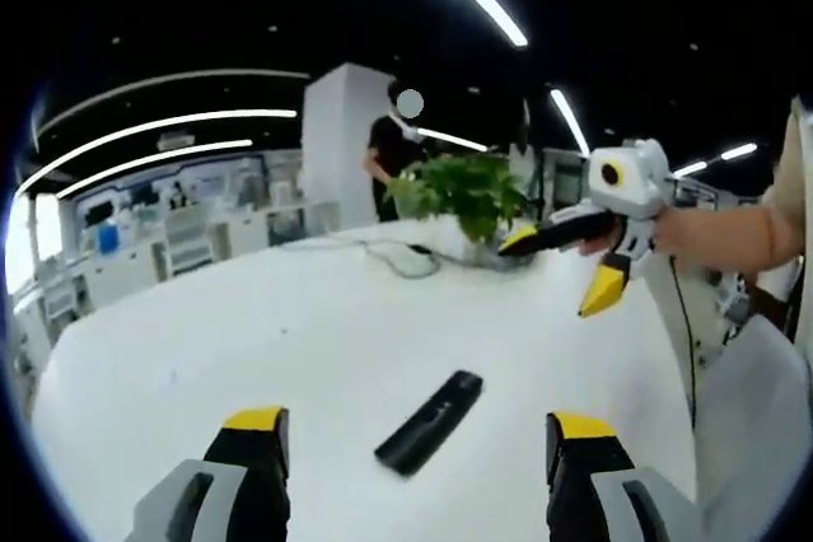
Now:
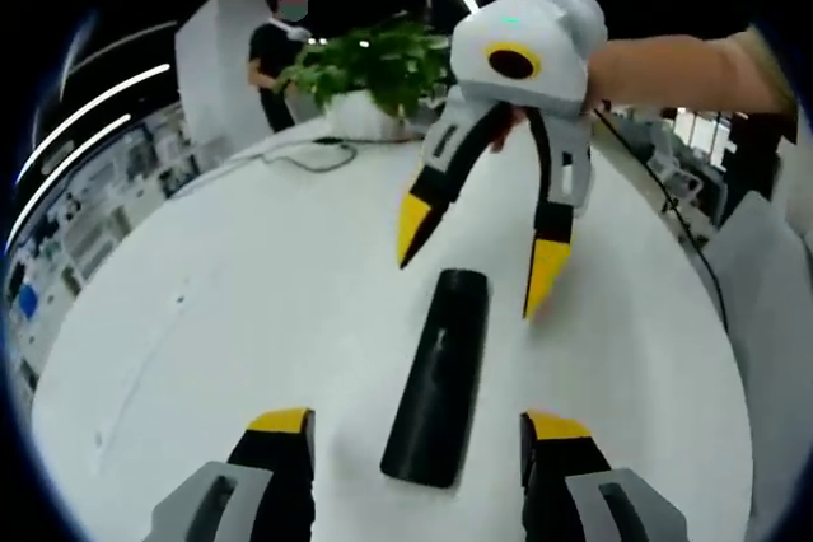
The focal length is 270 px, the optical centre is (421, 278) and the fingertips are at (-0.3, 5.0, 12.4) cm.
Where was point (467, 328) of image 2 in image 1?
[459, 406]
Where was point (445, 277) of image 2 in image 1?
[459, 376]
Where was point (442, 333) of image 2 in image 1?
[446, 404]
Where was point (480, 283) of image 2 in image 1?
[478, 385]
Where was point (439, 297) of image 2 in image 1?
[451, 382]
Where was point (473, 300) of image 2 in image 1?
[471, 393]
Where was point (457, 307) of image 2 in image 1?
[458, 390]
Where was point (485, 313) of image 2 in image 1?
[474, 400]
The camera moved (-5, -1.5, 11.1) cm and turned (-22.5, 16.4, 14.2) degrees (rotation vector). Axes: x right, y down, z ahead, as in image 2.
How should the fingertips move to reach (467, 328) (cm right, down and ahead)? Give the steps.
Same point in image 1: (459, 406)
Lens distortion: too large to triangulate
Depth by eye ≈ 17.3 cm
Right of the camera = (x - centre x) · depth / focal length = (467 - 421) · 17.3 / 270 = 2.9 cm
Down from the camera = (y - centre y) · depth / focal length = (328 - 278) · 17.3 / 270 = 3.2 cm
Offset = (right, down, depth) - fingertips = (2.9, 3.2, 17.3) - (-0.3, 5.0, 12.4) = (3.2, -1.8, 4.9) cm
Between the fingers? no
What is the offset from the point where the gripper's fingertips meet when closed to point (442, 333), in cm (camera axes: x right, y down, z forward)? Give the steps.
Same point in image 1: (446, 404)
Lens distortion: too large to triangulate
Depth by eye ≈ 17.0 cm
Right of the camera = (x - centre x) · depth / focal length = (442 - 421) · 17.0 / 270 = 1.3 cm
Down from the camera = (y - centre y) · depth / focal length = (333 - 278) · 17.0 / 270 = 3.5 cm
Offset = (right, down, depth) - fingertips = (1.3, 3.5, 17.0) - (-0.3, 5.0, 12.4) = (1.6, -1.5, 4.6) cm
Between the fingers? no
